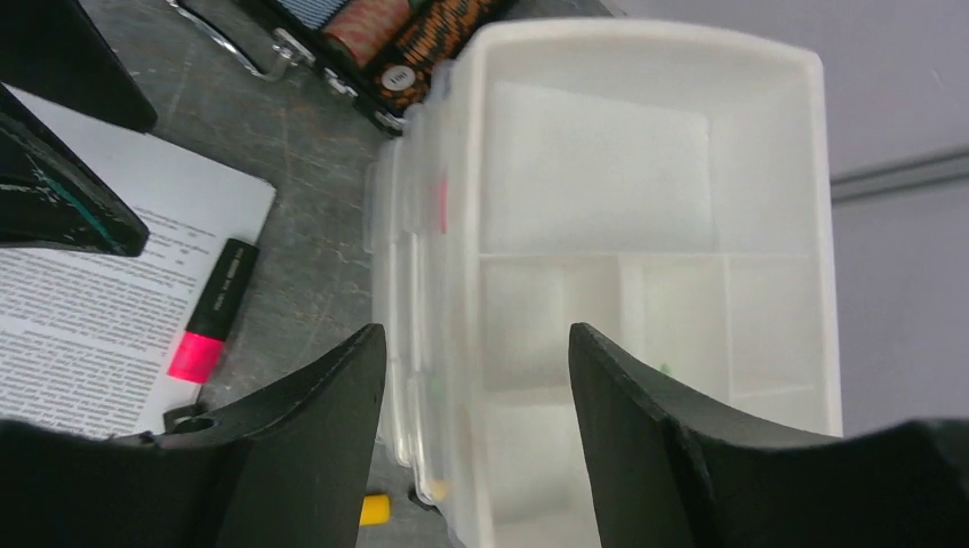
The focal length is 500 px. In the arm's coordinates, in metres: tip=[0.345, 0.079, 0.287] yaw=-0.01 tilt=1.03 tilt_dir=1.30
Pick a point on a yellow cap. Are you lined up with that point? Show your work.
Yellow cap: pixel (375, 514)
Going straight down, the gripper lands at: (349, 323)
Gap right in the picture ≈ 0.020 m
Gap up in the picture ≈ -0.150 m
Picture right, in the arm's axes = (cos(yaw), sin(yaw)) = (cos(-0.01), sin(-0.01)) = (1.000, -0.010)
Picture up, in the arm's axes = (-sin(yaw), cos(yaw)) = (0.010, 1.000)
Move = gap right × picture right + gap up × picture up = 0.020 × (1.000, -0.010) + (-0.150) × (0.010, 1.000) = (0.018, -0.150) m
Target = tip + move = (0.345, 0.079) + (0.018, -0.150) = (0.363, -0.071) m
Length of the move = √(0.018² + (-0.150)²) = 0.151 m
Lined up (within 0.02 m)? 0.151 ≥ 0.02, so no
